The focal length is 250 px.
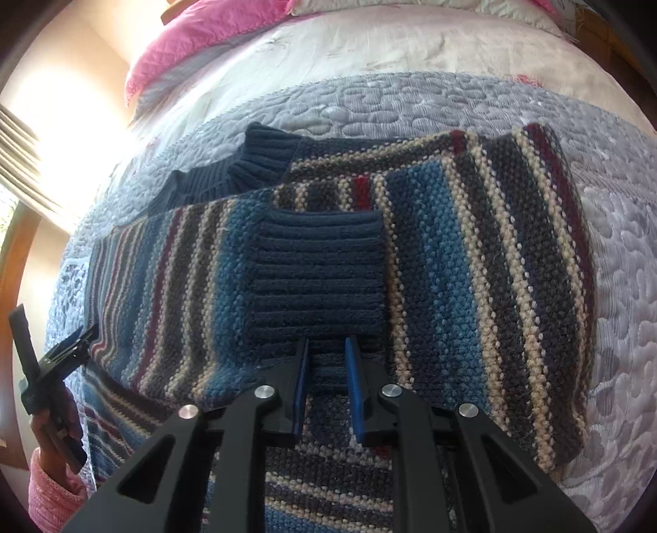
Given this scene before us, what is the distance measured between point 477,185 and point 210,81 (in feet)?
1.677

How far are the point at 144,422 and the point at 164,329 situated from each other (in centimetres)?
9.1

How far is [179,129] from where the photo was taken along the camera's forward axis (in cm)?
31.2

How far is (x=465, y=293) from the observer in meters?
0.100

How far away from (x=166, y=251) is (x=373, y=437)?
0.176 metres

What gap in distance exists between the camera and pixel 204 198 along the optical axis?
0.184m

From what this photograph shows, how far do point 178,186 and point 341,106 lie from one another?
17.6 cm

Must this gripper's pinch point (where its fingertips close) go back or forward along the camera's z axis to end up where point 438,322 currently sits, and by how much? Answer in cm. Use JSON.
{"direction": "back", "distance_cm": 2.7}

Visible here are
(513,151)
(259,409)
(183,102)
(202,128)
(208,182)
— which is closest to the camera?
(259,409)

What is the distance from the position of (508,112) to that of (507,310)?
0.192m

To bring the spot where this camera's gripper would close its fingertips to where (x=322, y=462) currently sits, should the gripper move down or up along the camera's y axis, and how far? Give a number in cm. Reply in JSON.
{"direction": "down", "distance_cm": 5.5}

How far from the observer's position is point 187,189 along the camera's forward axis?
0.203m

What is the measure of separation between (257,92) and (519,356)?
1.249 feet

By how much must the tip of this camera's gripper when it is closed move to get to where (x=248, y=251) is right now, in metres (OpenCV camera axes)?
(-0.046, -0.052, 0.007)

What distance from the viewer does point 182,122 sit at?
1.023 ft

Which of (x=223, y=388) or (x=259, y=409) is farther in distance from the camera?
(x=223, y=388)

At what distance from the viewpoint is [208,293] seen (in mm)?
136

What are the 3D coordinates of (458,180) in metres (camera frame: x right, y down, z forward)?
(0.067, -0.052, 0.111)

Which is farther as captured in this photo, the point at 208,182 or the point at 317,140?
the point at 208,182

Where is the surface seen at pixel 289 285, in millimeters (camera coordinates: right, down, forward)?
(-19, 3, 123)

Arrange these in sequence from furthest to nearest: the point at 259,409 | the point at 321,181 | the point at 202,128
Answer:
the point at 202,128 → the point at 321,181 → the point at 259,409

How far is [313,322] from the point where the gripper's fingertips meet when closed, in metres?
0.022

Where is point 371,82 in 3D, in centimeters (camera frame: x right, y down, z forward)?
(4.3, -19.8, 19.3)

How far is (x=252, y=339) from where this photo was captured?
4.76 inches

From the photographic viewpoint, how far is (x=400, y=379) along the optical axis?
0.102 meters

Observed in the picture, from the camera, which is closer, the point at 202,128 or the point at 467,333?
the point at 467,333

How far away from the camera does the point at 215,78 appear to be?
1.072 ft
